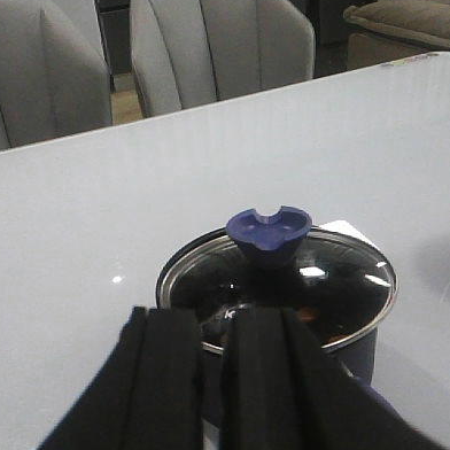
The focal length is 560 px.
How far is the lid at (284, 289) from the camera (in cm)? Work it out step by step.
Physical size ≈ 16.8 cm
Opposite edges: (157, 292), (395, 287)
Size in the image = √((395 - 157)² + (292 - 287)²) = 238 px
Distance = focal length · physical size / size in the image = 560 · 16.8 / 238 = 39.5 cm
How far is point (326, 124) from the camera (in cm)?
87.5
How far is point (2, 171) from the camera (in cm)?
82.4
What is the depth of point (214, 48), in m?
1.403
